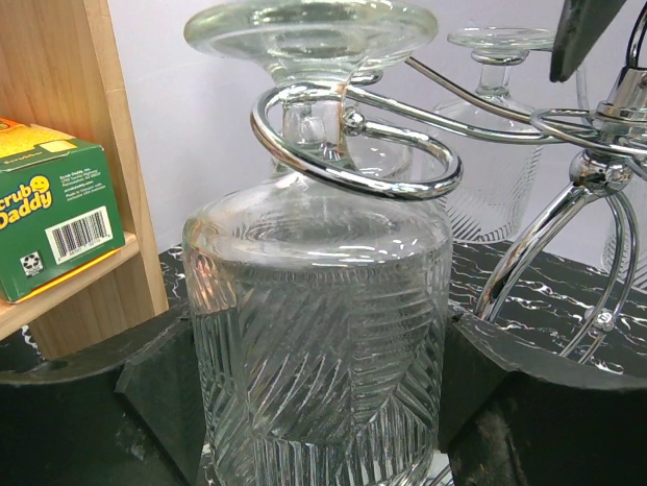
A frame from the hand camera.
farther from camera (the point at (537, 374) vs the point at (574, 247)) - The point at (574, 247).
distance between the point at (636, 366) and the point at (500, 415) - 52.7 cm.
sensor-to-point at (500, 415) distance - 8.0 cm.
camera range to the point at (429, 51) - 74.0 cm.
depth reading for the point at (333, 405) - 8.1 cm.
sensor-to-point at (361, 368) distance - 8.1 cm.
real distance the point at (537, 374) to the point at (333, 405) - 3.8 cm.
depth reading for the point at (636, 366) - 47.2 cm.
